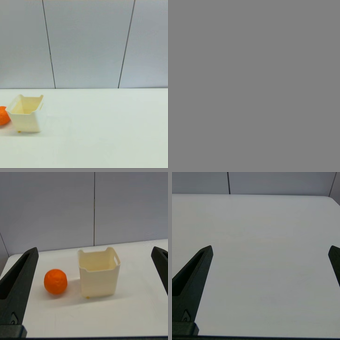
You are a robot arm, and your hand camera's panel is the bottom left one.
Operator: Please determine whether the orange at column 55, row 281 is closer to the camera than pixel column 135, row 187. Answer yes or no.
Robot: yes
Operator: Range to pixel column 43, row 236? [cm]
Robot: 66.6
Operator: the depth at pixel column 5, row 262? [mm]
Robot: 705
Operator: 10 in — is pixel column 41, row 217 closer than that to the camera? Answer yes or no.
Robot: no
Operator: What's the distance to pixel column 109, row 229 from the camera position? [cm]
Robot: 69.5
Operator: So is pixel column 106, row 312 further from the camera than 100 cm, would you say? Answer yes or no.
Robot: no
